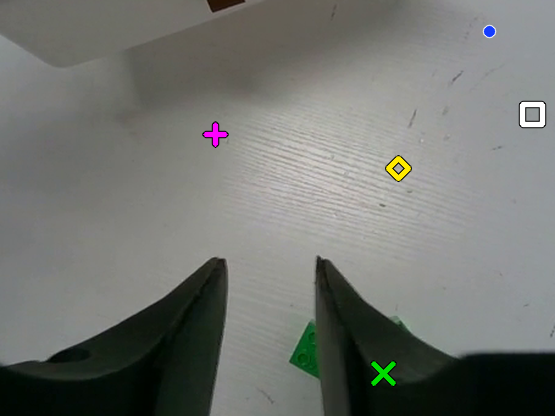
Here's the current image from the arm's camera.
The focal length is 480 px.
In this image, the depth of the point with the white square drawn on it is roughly 33.8 cm.
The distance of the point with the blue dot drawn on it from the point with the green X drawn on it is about 35.5 cm.
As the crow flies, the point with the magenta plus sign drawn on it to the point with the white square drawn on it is 23.4 cm.
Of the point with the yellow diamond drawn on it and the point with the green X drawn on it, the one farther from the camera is the point with the yellow diamond drawn on it.
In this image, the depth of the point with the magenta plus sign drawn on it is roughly 37.2 cm.
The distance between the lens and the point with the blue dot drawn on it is 35.0 cm.
